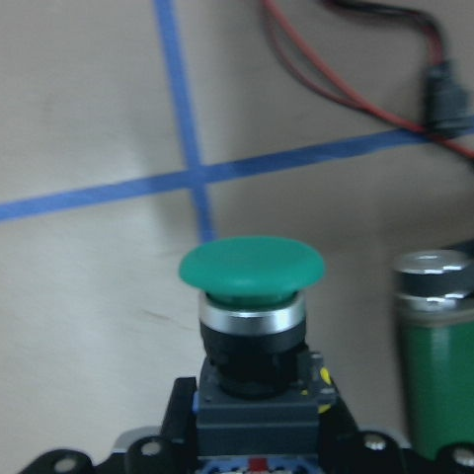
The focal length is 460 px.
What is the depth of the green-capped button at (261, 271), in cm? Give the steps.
Physical size ≈ 4.2 cm
Edge pixels: (182, 278), (323, 266)
Size in the image = sqrt((323 - 182)^2 + (278 - 266)^2) = 142 px
Depth = focal length * physical size / size in the image = 460 * 4.2 / 142 = 13.6 cm
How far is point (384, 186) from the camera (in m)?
0.253
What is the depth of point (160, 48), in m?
0.236
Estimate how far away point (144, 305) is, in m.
0.268
